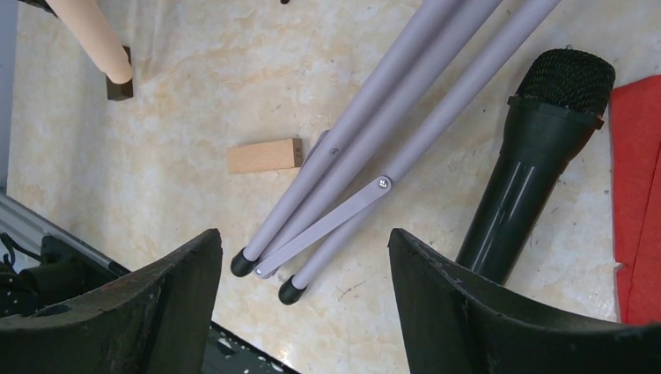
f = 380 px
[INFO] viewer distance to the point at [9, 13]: 58.6 centimeters.
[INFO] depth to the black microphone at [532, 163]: 21.5 centimeters.
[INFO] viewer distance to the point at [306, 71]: 32.7 centimeters.
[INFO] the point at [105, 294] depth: 8.2 centimeters.
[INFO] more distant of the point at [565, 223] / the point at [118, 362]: The point at [565, 223].
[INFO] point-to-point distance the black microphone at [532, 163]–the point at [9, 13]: 78.2 centimeters.
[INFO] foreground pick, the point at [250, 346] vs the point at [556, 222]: The point at [556, 222].
